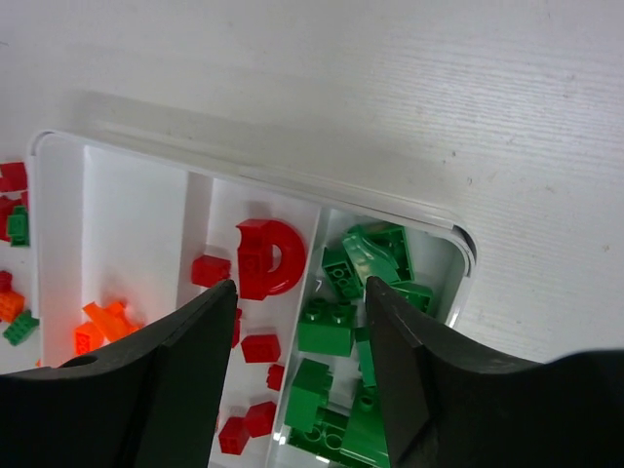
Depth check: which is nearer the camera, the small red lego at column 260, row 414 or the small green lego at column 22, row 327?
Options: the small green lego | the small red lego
the small red lego
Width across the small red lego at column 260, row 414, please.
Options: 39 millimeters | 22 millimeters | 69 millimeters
22 millimeters
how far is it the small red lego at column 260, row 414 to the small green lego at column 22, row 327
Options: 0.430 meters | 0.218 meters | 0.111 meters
0.218 meters
